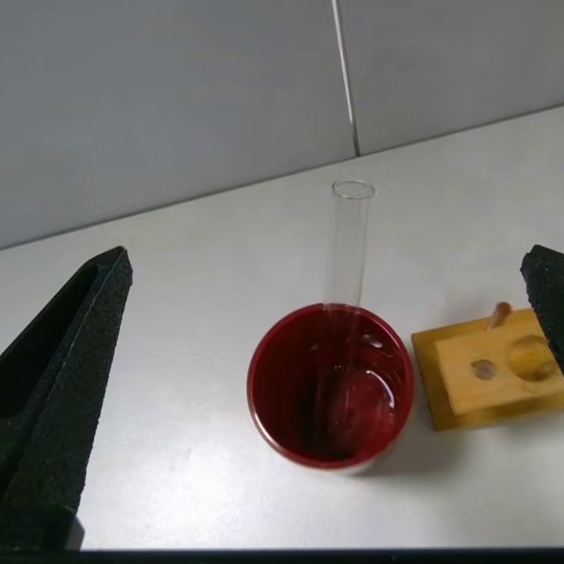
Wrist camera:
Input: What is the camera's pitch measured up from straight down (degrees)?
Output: about 28 deg
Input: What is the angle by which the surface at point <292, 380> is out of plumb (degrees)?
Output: about 8 deg
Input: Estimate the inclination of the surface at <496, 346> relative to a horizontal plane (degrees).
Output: about 5 deg
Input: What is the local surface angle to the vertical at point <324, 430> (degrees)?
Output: about 77 deg
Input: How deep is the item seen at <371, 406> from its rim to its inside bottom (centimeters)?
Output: about 8.7 centimetres
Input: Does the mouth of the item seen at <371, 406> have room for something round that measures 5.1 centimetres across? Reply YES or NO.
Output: YES
